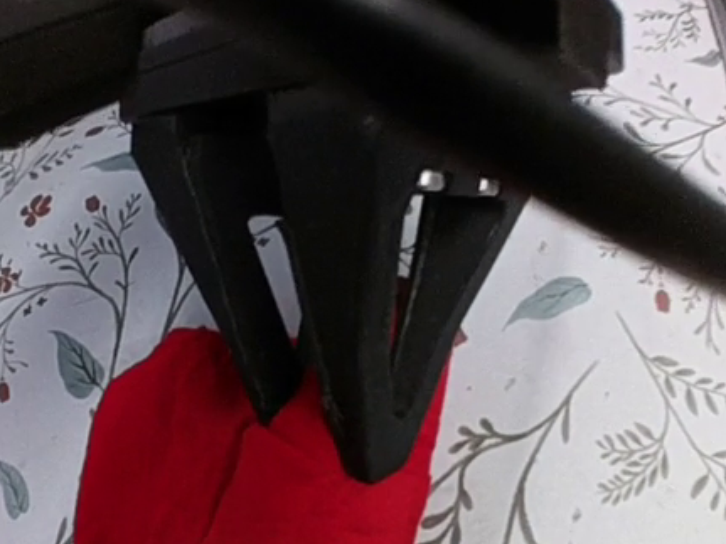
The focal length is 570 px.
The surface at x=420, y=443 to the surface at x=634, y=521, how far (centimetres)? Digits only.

6.3

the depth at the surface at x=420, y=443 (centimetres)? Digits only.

12.8

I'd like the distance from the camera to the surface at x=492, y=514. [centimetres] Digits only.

13.5

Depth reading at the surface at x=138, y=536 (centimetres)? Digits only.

12.8

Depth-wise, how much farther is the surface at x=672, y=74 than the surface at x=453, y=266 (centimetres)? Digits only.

11.3

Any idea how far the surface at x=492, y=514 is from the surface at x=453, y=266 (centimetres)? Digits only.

6.5

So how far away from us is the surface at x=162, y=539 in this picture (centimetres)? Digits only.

12.8

